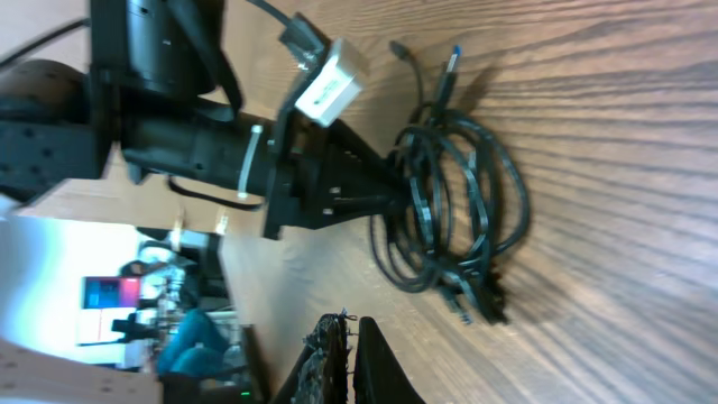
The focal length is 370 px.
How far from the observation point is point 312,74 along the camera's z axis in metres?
0.201

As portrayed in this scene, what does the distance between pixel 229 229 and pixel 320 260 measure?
1.790 feet

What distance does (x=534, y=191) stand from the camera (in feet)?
0.652

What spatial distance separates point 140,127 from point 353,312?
0.236 meters

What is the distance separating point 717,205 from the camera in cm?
13.4

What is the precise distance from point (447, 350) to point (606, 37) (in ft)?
0.655

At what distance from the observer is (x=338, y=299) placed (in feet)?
1.240

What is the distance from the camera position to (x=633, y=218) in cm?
15.7

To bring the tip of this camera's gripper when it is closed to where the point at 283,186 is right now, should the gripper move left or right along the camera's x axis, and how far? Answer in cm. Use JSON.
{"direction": "left", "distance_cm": 4.5}

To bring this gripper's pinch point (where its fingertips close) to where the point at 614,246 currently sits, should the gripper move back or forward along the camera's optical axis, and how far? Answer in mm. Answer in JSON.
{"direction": "forward", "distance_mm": 67}

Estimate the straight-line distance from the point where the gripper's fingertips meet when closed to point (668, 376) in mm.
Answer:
134

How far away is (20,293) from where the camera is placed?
272.6 cm

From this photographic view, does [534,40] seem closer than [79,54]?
Yes

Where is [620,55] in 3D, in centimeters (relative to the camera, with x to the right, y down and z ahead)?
(12.4, -6.8, 16.9)

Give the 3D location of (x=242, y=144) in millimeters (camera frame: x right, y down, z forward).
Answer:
(-74, -37, 238)

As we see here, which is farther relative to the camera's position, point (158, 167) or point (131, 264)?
point (131, 264)

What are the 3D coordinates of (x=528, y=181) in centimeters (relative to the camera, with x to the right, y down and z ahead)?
(9.6, -1.1, 20.2)

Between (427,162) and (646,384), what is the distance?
0.168 m

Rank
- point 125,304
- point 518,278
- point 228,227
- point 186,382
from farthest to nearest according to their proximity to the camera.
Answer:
point 125,304
point 228,227
point 186,382
point 518,278

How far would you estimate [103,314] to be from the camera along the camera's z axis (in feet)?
8.659

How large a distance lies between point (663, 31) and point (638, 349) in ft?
0.443

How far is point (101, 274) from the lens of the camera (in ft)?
9.558

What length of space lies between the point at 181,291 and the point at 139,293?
288 mm

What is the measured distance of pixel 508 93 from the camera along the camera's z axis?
0.222 meters

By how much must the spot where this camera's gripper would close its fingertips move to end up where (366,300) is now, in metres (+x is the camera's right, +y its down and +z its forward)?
(0.010, 0.056, 0.238)

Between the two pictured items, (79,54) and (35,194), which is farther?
(79,54)

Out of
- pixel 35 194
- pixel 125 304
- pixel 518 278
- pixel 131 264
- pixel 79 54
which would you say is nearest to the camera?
pixel 518 278
